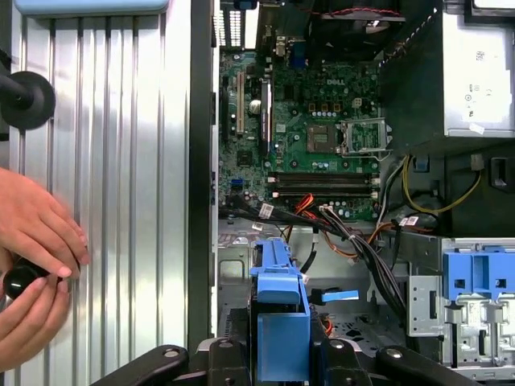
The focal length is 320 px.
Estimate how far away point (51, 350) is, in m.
0.450
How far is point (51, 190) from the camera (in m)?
0.455
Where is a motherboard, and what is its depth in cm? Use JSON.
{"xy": [302, 129], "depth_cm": 46.0}
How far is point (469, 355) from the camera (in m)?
0.322
